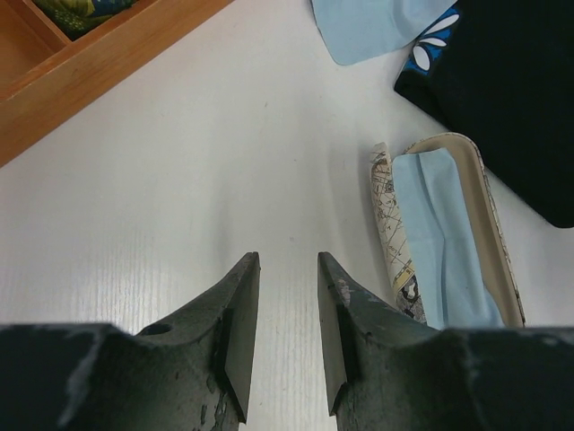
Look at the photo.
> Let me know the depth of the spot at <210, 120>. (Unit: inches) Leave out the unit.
9.6
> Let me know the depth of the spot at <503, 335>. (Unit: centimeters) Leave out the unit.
3.3
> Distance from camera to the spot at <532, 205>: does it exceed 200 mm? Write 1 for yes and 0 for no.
1
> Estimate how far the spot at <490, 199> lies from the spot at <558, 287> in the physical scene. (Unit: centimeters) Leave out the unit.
14.0
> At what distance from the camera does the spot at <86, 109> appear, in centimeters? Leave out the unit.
22.4
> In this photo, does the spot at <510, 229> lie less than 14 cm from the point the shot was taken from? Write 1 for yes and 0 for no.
0
